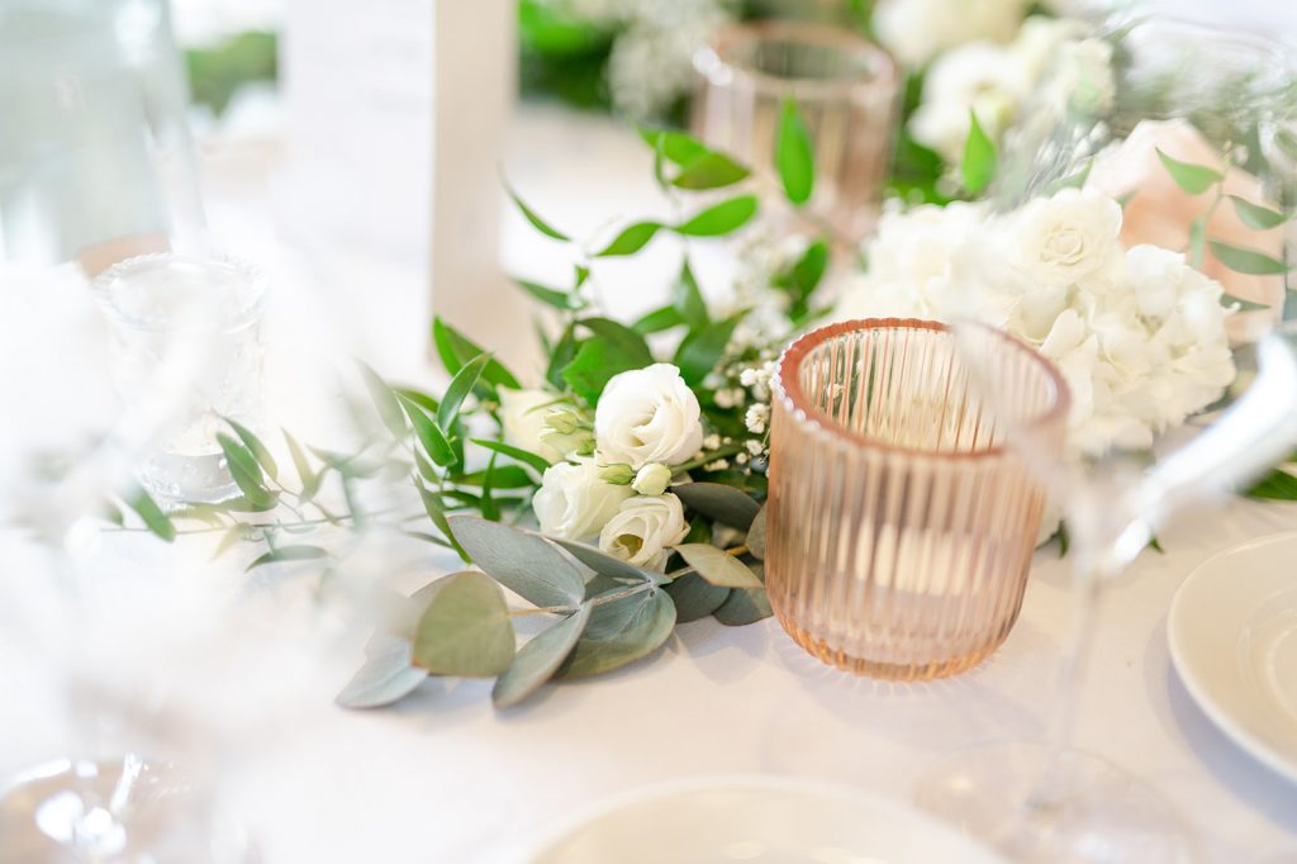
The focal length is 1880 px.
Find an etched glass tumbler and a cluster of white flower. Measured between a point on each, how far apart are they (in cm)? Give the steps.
Etched glass tumbler: pixel (903, 495), depth ≈ 49.0 cm
Cluster of white flower: pixel (1065, 307), depth ≈ 56.6 cm
Offset in the image plane ≈ 8.0 cm
Depth offset = 56.6 - 49.0 = 7.6 cm
Distance = √(offset in the image plane² + depth offset²) = √(8.0² + 7.6²) = 11.0 cm
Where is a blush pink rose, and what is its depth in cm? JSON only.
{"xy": [1182, 208], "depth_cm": 60.9}
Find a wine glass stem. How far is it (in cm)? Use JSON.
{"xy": [1069, 686], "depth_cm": 46.8}
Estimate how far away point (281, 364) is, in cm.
52.9
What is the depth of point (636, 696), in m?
0.527
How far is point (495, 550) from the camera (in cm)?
54.3
